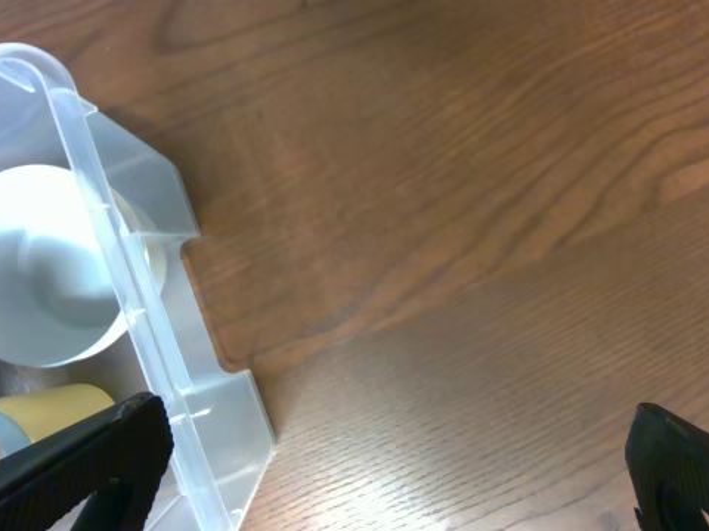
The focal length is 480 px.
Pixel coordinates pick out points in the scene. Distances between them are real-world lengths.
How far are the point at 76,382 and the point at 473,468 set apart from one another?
0.293 m

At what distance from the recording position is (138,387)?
35.7cm

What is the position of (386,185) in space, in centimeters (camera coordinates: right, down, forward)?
(2.3, -5.7, 33.9)

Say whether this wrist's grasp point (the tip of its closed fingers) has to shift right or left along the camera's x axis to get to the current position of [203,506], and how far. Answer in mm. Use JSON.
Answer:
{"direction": "left", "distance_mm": 73}

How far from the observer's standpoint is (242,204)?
13.88 inches

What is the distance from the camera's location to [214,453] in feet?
0.796

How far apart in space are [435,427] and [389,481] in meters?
0.051

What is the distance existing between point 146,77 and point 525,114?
27.6 centimetres

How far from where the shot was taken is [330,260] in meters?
0.344

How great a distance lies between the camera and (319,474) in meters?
0.344

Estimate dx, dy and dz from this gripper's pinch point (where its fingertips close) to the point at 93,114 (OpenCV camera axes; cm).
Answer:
(-13.5, -10.9, 15.0)

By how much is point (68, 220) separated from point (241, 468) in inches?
8.01

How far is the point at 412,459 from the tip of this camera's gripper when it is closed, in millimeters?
264

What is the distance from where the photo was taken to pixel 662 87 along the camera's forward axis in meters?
0.313

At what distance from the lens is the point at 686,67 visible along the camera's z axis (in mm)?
311

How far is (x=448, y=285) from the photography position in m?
0.332

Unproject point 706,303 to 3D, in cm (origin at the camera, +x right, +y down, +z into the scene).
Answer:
(24.2, 2.6, 30.8)

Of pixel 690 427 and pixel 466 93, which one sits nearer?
pixel 690 427

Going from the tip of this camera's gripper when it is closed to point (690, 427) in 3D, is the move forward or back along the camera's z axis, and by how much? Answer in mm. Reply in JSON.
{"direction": "back", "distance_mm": 20}

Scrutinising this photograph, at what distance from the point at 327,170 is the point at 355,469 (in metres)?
0.214

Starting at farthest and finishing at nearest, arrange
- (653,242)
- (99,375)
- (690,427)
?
(99,375) → (653,242) → (690,427)

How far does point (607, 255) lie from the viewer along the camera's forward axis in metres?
0.318

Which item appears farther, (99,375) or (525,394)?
(99,375)

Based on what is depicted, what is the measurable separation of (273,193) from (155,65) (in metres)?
0.131

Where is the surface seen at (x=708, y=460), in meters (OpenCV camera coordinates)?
(0.052, 0.029, 0.066)

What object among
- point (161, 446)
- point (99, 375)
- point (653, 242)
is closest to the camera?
point (161, 446)

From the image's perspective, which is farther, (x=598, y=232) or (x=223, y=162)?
(x=223, y=162)
